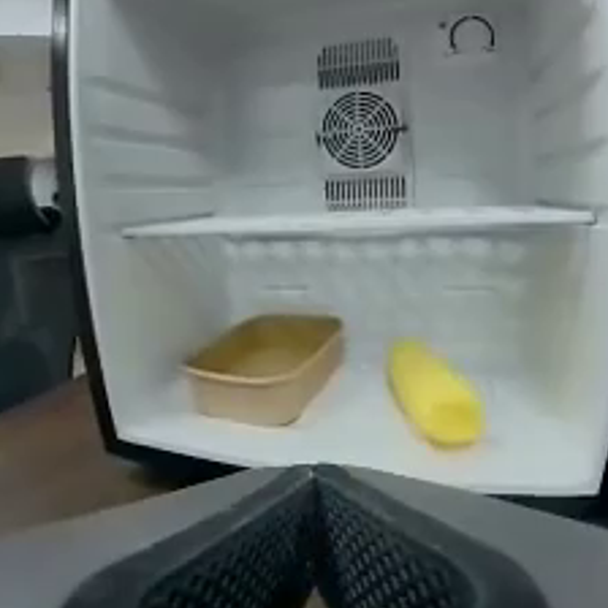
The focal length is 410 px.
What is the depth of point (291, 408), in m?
0.33
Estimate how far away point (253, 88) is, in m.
0.46
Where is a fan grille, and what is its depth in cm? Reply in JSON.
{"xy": [362, 126], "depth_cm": 43.3}
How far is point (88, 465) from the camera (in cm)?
35.5
